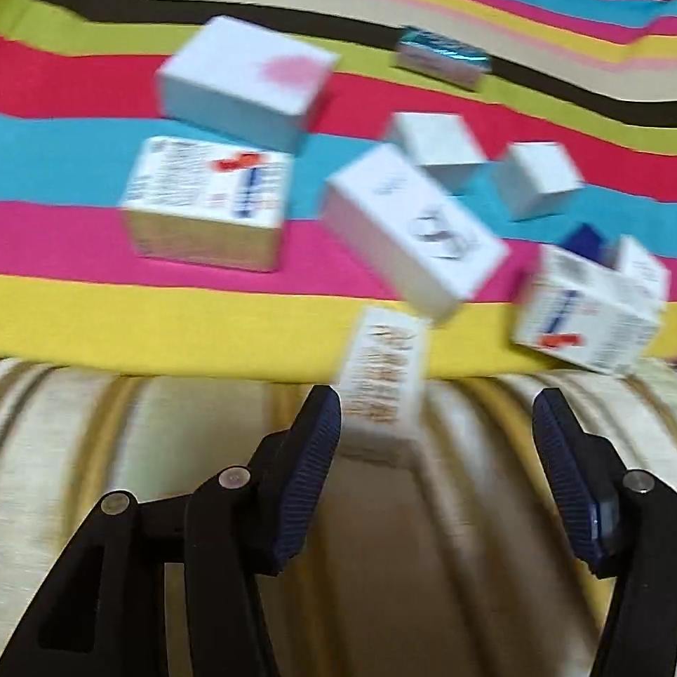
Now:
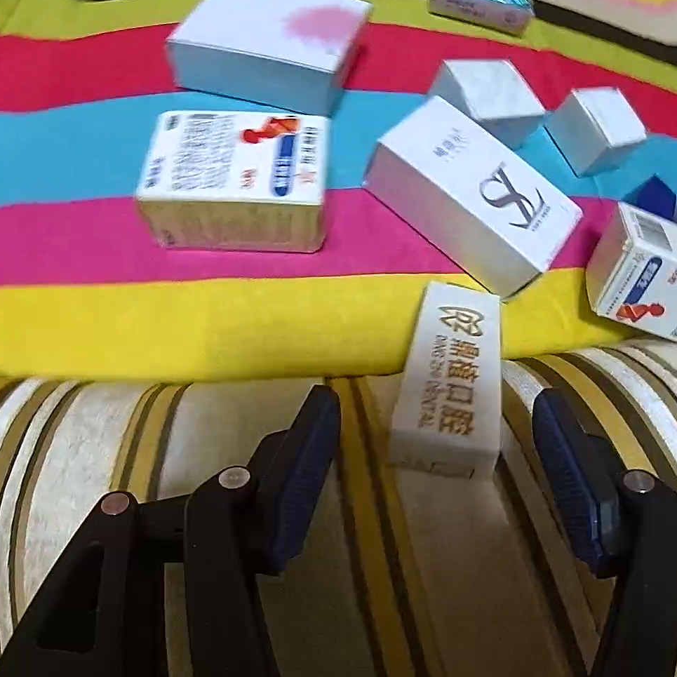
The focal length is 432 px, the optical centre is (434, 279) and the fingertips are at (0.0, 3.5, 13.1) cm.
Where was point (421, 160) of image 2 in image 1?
[364, 198]
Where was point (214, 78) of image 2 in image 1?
[195, 110]
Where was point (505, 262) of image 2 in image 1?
[432, 291]
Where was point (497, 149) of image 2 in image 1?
[431, 192]
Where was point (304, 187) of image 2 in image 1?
[265, 213]
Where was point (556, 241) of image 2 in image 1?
[479, 275]
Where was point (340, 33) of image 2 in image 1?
[307, 81]
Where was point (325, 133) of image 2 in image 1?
[288, 168]
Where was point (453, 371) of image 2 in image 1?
[383, 375]
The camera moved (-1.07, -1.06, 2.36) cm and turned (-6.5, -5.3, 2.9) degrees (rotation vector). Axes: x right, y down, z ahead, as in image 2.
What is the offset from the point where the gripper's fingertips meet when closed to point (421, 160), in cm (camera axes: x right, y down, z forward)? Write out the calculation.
In image 1: (364, 198)
Lens distortion: small
Corrected for the turn = (364, 198) rotated by (6.5, 5.3, -2.9) degrees = (398, 150)
Disparity in x = 398 − 421 = -23 px
Pixels from centre = 398 − 434 = -36 px
Depth = (focal length × move right − pixels from centre × move ahead) / disparity = (432 × (-1.07) − (-36) × 2.36) / (-23) = (-462.24 − (-84.96)) / (-23) = -377.28 / (-23) = 16.4 cm
Right of the camera = (x − centre x) × depth / focal length = (421 − 434) × 16.4 / 432 = -0.5 cm
Down from the camera = (y − centre y) × depth / focal length = (160 − 279) × 16.4 / 432 = -4.5 cm
From the fingertips = (right, down, depth) − fingertips = (-0.5, -4.5, 16.4) − (0.0, 3.5, 13.1) = (-0.5, -8.0, 3.3) cm
Between the fingers? no
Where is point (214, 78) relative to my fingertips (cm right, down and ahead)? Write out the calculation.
In image 1: (195, 110)
Lens distortion: too large to triangulate
Depth ≈ 17.3 cm
Right of the camera ≈ -10.6 cm
Down from the camera ≈ -9.7 cm
From the fingertips = (right, down, depth) − fingertips = (-10.6, -9.7, 17.3) − (0.0, 3.5, 13.1) = (-10.6, -13.2, 4.2) cm
Between the fingers? no
